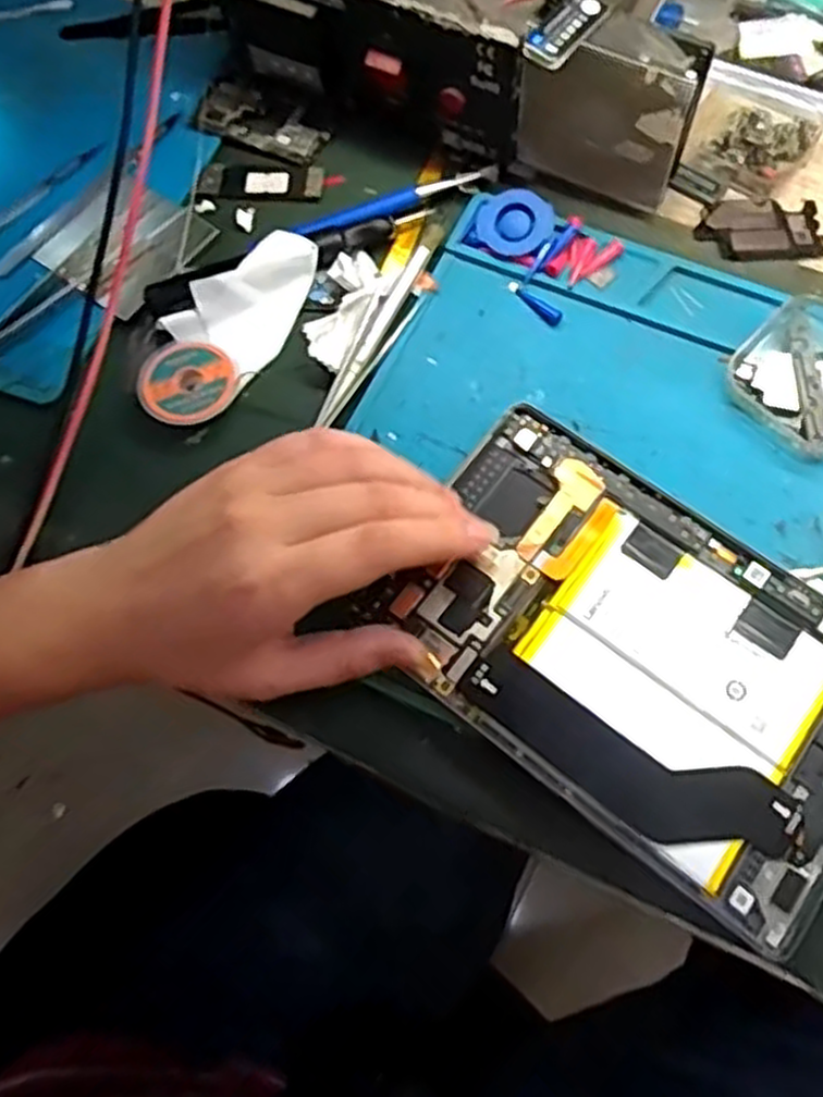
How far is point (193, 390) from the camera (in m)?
0.401
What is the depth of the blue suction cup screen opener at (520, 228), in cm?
43.4
